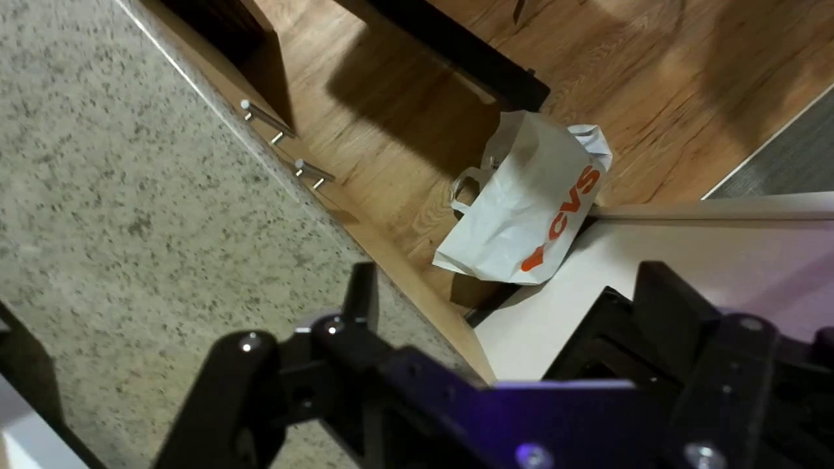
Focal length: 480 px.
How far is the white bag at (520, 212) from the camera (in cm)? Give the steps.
Physical size: about 33.3 cm
Opposite edges: (502, 282), (547, 117)
Size in pixels = sqrt((547 - 502)^2 + (282 - 117)^2) = 171 px
Depth = focal length * physical size / size in pixels = 480 * 33.3 / 171 = 93.5 cm
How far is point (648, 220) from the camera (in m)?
0.87
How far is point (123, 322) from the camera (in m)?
0.38
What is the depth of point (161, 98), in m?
0.37
